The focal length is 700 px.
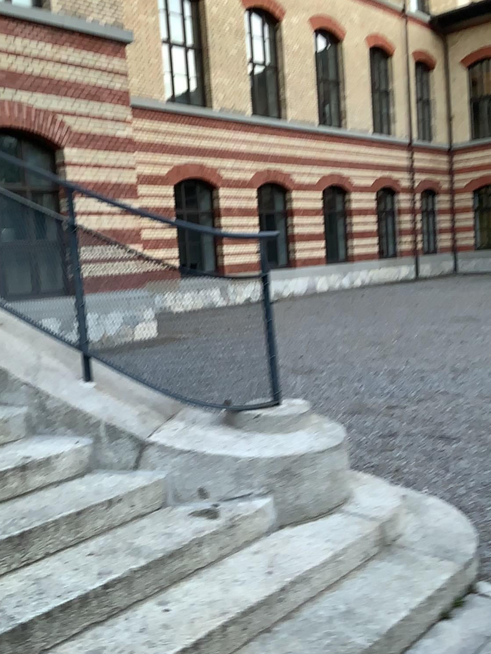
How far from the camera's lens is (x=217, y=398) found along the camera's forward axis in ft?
11.2

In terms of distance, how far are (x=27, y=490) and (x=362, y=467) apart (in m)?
2.47

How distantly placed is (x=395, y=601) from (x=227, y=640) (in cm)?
68

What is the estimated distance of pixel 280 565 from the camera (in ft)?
8.91

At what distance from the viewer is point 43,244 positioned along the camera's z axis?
357 cm

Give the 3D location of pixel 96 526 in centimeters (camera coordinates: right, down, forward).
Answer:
(-58, 78, 273)

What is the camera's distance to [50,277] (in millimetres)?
3564

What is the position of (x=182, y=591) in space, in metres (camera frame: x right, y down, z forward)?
(-0.23, 0.95, 2.52)

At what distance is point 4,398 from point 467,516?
8.35 feet

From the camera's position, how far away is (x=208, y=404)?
3447 mm

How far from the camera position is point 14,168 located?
11.8ft

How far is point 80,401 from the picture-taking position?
127 inches

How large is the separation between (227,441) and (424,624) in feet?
3.52

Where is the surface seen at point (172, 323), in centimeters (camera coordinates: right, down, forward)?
(-36, -2, 338)

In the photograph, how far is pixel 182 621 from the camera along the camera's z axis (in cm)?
234

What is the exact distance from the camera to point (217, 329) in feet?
11.1

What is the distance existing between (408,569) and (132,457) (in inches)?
49.5
